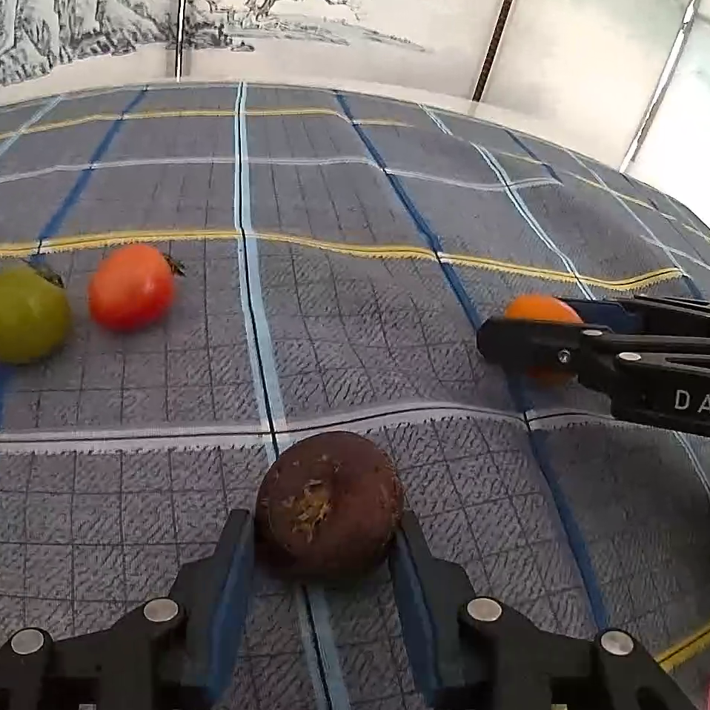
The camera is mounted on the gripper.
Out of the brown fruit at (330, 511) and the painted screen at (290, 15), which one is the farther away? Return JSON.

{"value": "painted screen"}

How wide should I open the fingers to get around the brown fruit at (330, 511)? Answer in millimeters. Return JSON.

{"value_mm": 36}

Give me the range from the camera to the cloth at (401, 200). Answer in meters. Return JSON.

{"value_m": 0.266}

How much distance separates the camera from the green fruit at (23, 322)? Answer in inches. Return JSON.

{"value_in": 5.2}

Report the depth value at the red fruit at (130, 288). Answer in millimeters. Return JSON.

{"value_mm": 151}

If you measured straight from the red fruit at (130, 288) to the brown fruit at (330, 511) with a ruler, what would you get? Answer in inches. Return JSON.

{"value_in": 4.3}

